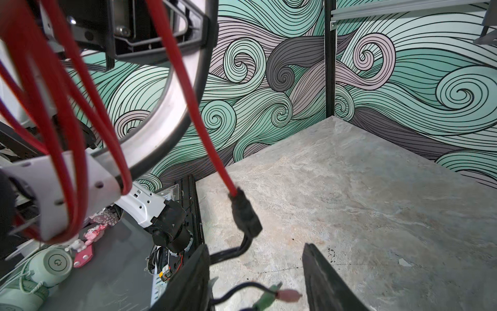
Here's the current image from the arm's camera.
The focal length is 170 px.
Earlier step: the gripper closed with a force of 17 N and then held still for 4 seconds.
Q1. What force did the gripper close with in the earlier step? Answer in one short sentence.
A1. The gripper closed with a force of 17 N.

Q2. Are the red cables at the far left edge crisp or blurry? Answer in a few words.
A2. Blurry and out of focus.

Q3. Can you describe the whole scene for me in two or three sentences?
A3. A grey, stone-look surface sits in front of panels covered with swirling wave patterns in green, pink, grey and white. Red cables and part of some white and black equipment fill the left side, with a few pale green and pink items below. Two dark gripper fingers reach in from the bottom edge, with a dark cable and a green and pink tip near them.

Q4. Relative to my fingertips, how far to the side is the point at 287,295? Tell me briefly.
A4. Just about 0.071 m right.

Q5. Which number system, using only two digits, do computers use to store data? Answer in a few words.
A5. The binary system.

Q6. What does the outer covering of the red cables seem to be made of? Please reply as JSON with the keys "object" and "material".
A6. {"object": "red cables", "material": "plastic or rubber"}

